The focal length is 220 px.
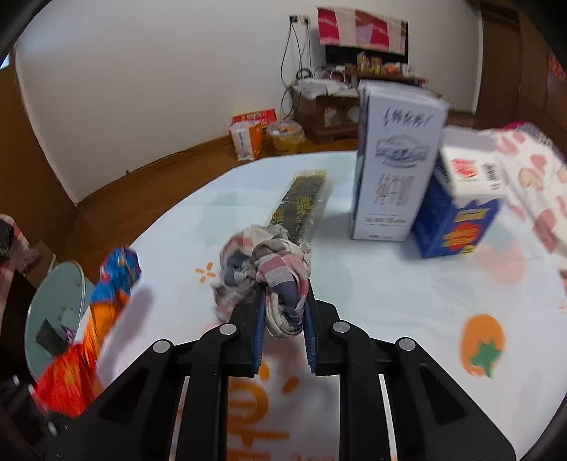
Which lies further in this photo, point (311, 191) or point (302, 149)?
point (302, 149)

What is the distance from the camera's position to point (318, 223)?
0.214m

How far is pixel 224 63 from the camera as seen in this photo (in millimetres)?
1284

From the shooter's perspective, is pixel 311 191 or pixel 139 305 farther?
pixel 311 191

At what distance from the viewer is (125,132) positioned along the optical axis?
1.398 meters

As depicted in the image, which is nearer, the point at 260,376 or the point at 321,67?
the point at 260,376

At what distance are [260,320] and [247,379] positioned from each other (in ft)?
0.260

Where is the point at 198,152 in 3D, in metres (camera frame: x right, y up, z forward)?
(-0.731, 0.718, 1.769)

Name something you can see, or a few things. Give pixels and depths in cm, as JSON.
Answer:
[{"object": "tall white carton", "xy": [397, 170], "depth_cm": 13.7}, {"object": "crumpled plaid cloth rag", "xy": [269, 270], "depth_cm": 10.9}, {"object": "flat black-and-gold packet", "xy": [301, 209], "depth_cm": 20.7}]

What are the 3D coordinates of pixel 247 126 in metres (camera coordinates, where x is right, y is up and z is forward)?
(-0.232, 0.748, 1.404)

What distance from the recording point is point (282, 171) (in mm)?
265

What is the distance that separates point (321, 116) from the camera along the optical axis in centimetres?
139.8

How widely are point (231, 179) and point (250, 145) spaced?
1303 mm

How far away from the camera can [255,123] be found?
4.703 ft

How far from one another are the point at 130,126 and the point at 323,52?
1745 mm

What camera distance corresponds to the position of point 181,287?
179 millimetres

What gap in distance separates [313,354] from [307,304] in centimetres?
3.0

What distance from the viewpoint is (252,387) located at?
0.403ft
